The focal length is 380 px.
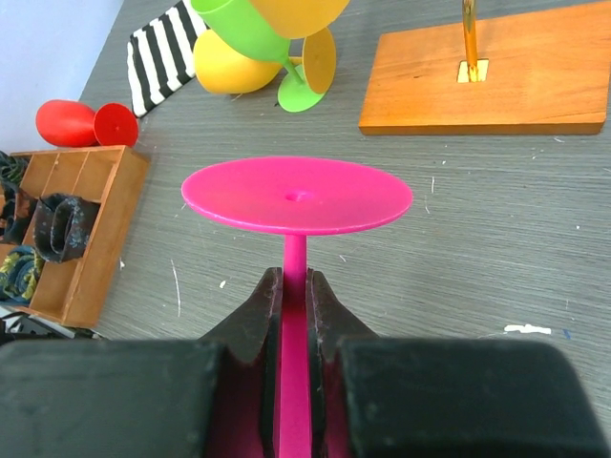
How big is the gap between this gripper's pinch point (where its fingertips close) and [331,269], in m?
0.239

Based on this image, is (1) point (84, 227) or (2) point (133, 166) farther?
(2) point (133, 166)

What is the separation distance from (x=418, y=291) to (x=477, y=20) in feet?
0.974

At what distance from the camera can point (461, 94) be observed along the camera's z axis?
357 mm

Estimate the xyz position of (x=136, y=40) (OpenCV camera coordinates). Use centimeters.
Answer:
(-30.7, -36.0, 69.3)

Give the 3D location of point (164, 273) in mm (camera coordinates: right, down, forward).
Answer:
(-179, 53, 492)

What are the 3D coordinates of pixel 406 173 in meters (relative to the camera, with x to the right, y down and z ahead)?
(0.107, -0.061, 0.380)

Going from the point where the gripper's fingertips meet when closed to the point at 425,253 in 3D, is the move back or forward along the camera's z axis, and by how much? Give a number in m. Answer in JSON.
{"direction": "forward", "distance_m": 0.198}

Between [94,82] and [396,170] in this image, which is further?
[94,82]

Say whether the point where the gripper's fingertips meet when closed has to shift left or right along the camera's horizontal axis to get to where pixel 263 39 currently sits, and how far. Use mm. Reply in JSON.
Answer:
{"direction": "left", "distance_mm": 34}

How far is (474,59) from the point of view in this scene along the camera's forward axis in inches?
13.53

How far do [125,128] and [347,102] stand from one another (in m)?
0.369

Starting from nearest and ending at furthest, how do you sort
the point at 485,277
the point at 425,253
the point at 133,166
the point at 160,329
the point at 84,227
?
the point at 485,277
the point at 425,253
the point at 160,329
the point at 84,227
the point at 133,166

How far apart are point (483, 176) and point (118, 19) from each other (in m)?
0.804

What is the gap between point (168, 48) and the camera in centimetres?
63.9

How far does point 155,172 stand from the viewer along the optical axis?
22.28 inches

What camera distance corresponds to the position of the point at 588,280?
0.934 feet

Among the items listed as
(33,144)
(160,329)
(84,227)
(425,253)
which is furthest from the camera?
(33,144)

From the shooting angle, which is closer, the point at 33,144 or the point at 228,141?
the point at 228,141

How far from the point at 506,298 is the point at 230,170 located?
26.7 cm

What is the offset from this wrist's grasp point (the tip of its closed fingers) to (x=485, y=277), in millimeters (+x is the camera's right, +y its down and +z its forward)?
(160, 20, 169)

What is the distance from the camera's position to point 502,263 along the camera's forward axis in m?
0.315

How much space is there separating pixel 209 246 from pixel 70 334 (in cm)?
26.3

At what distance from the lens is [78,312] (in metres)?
0.498

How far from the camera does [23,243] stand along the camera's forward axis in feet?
1.900

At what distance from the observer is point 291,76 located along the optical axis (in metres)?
0.465

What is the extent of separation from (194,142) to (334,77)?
0.728 feet
